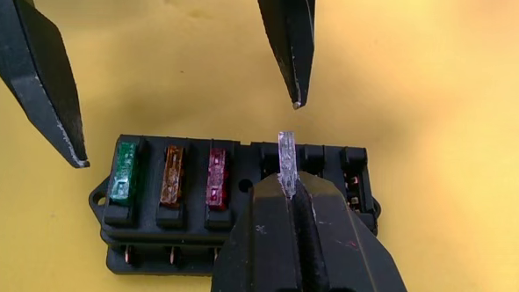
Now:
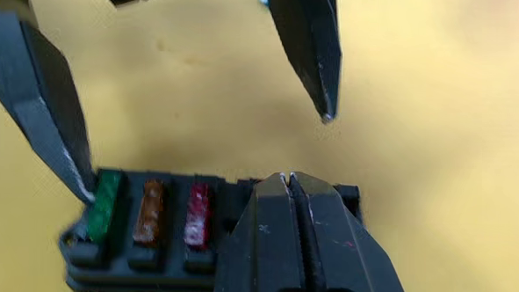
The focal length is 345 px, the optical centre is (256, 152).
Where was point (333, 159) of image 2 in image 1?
[333, 116]
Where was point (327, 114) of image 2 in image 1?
moved
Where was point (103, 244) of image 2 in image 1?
moved
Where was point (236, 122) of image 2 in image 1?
[241, 77]
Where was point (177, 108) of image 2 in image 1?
[184, 62]
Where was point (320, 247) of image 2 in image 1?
on the gripper
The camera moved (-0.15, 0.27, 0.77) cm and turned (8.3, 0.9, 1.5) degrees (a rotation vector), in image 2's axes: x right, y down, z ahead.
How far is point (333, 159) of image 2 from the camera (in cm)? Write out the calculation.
In image 1: (333, 116)
Lens distortion: small
Without the rotation = (333, 116) rotated by (-8.3, -0.9, -1.5) degrees = (327, 164)
Shift in x = 327 − 333 = -6 px, too small to triangulate
Depth ≈ 15.8 cm
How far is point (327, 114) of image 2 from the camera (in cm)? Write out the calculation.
In image 1: it moved, so can't triangulate
Depth ≈ 11.3 cm
